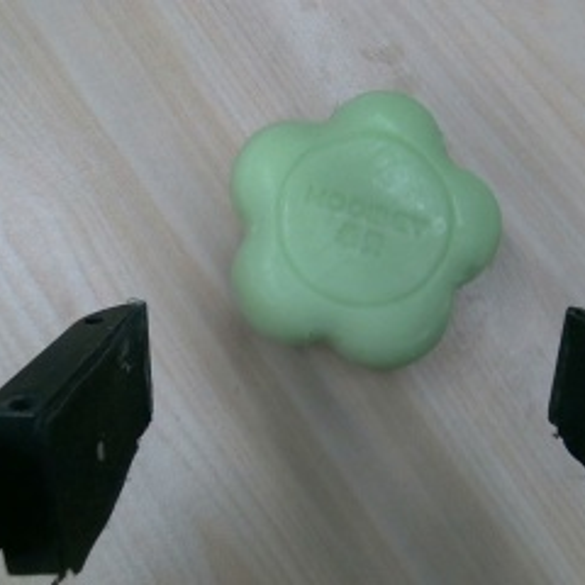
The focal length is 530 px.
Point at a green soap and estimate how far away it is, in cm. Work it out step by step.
Location: (374, 223)
Endpoints: (365, 96), (365, 361)
Size in the image = 361 − 96 = 265 px
Actual size ≈ 6.2 cm
Distance from the camera = focal length × actual size ÷ size in the image = 530 × 6.2 ÷ 265 = 12.4 cm
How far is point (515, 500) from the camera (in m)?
0.146
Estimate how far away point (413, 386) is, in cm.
14.8
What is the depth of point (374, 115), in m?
0.122
